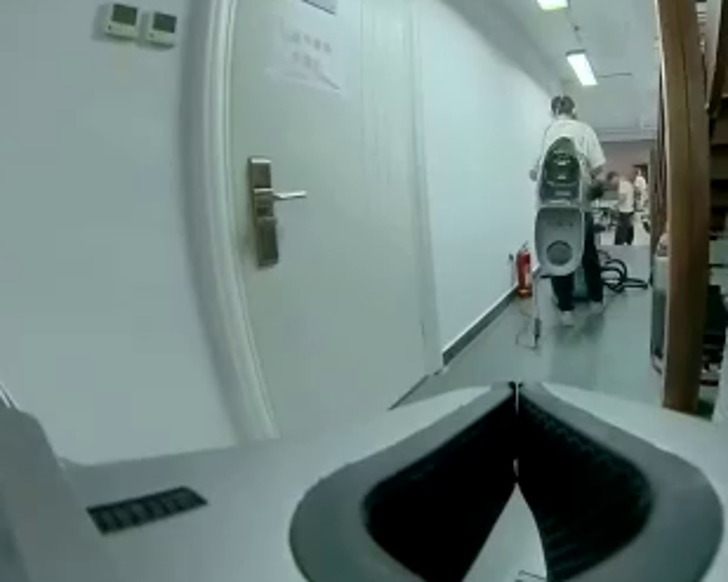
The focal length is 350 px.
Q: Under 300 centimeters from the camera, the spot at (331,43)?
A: Yes
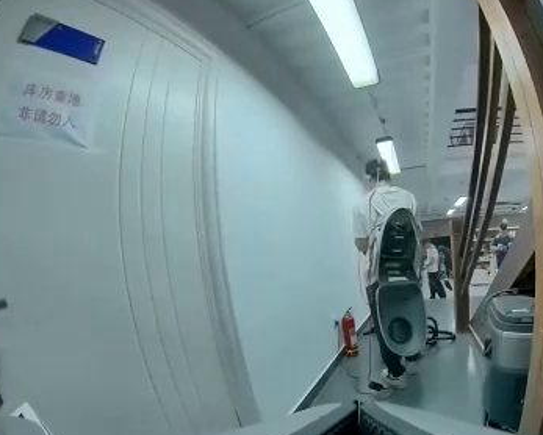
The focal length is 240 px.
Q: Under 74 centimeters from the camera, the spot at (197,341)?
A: No
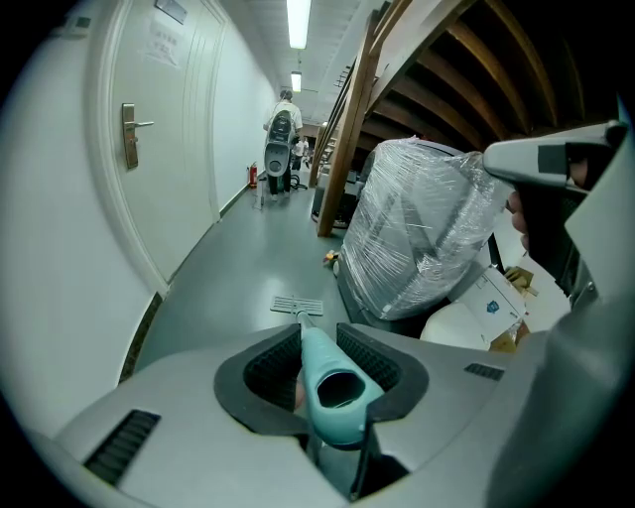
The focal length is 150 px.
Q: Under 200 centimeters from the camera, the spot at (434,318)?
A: Yes
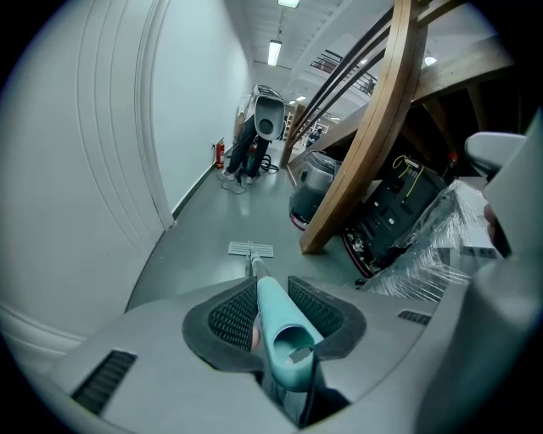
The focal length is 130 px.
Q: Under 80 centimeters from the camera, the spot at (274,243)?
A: No
